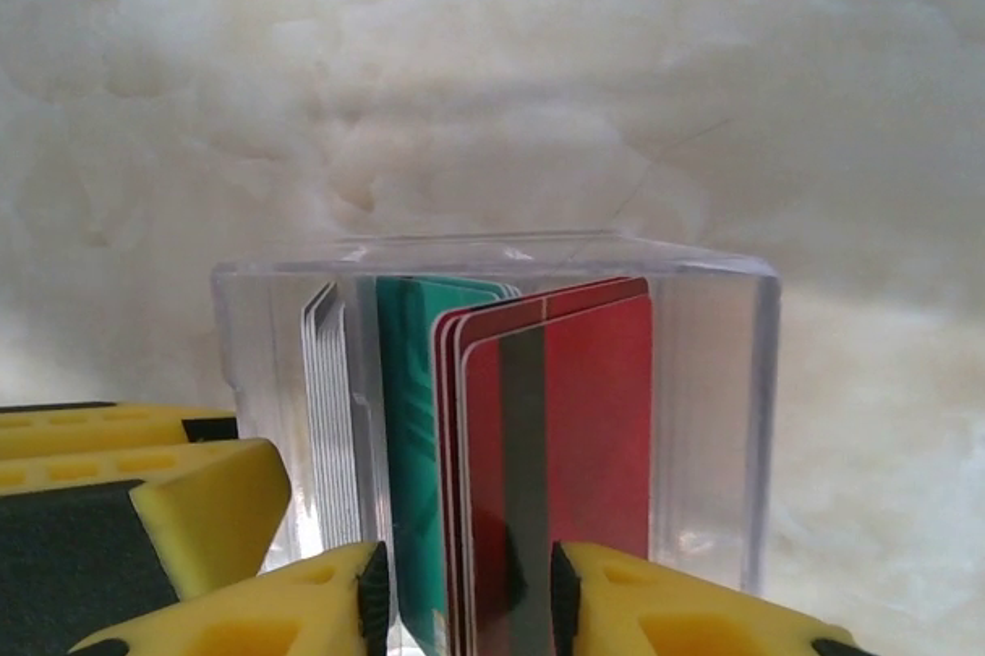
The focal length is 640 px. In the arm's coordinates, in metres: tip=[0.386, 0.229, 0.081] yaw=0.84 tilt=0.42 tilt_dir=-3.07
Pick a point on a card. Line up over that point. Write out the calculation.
Card: pixel (554, 391)
Where the gripper would land: (471, 573)
Gap right in the picture ≈ 0.009 m
Gap up in the picture ≈ 0.024 m
Picture right, in the arm's axes = (cos(yaw), sin(yaw)) = (cos(0.84), sin(0.84)) = (0.667, 0.745)
Picture up, in the arm's axes = (-sin(yaw), cos(yaw)) = (-0.745, 0.667)
Move = gap right × picture right + gap up × picture up = 0.009 × (0.667, 0.745) + 0.024 × (-0.745, 0.667) = (-0.012, 0.023) m
Goal = tip + move = (0.386, 0.229) + (-0.012, 0.023) = (0.374, 0.252) m
Length of the move = √((-0.012)² + 0.023²) = 0.026 m
Already lined up (within 0.02 m)? 0.026 ≥ 0.02, so no
